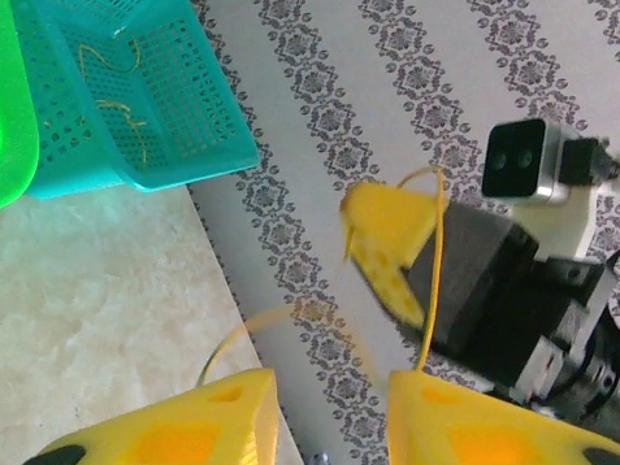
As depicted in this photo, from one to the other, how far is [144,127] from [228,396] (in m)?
0.59

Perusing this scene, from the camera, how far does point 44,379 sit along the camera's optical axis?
0.35 meters

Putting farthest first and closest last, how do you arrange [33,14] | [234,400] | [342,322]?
[342,322], [33,14], [234,400]

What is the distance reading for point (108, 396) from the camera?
403mm

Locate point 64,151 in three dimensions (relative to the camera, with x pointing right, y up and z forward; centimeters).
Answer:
(-17.5, 5.8, 36.7)

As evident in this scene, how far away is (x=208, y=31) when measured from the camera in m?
0.75

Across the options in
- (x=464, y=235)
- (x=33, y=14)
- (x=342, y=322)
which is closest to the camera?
(x=464, y=235)

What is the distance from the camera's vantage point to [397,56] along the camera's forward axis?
69.0 centimetres

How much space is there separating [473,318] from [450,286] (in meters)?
0.02

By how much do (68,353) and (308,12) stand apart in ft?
1.80

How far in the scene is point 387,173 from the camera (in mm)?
704

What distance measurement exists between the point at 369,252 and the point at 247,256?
554mm

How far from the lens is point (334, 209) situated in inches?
28.51

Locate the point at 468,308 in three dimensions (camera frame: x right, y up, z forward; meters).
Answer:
(0.065, -0.031, 0.210)

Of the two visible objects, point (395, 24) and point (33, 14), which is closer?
point (33, 14)

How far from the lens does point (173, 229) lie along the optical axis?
607 mm

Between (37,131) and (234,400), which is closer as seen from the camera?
(234,400)

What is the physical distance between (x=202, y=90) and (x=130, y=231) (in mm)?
237

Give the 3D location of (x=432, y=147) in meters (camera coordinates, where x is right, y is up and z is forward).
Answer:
(0.167, 0.116, 0.688)

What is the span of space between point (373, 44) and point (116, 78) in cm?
34.1

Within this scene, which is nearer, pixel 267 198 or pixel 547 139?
pixel 547 139

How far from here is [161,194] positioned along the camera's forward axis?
614mm

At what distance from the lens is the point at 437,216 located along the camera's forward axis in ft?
0.67
